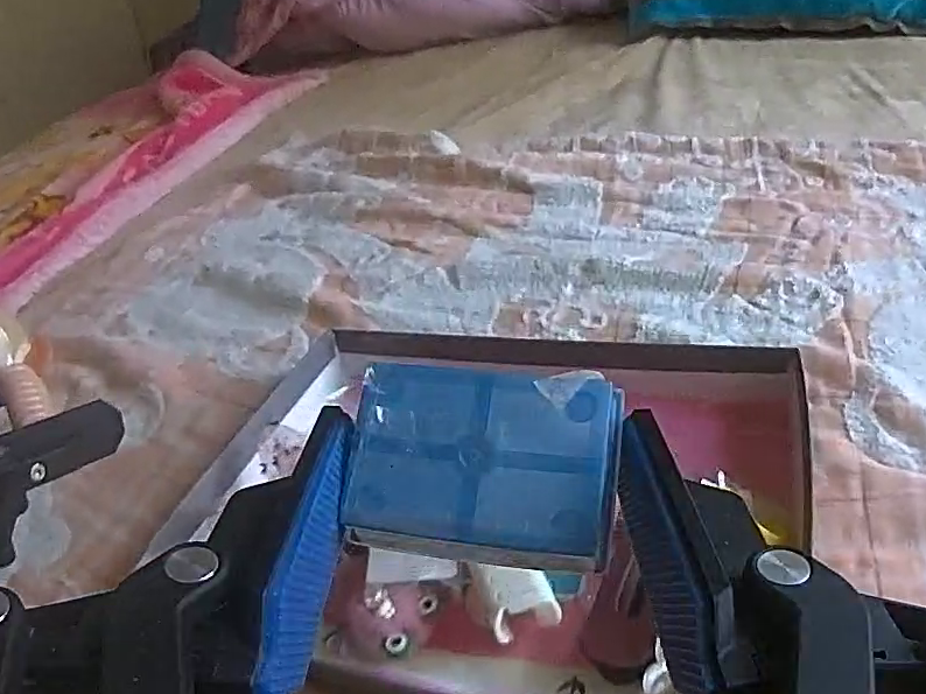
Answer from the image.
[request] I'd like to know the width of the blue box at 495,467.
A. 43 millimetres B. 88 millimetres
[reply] A
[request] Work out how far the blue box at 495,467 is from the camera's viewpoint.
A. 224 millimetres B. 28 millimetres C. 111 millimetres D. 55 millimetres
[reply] C
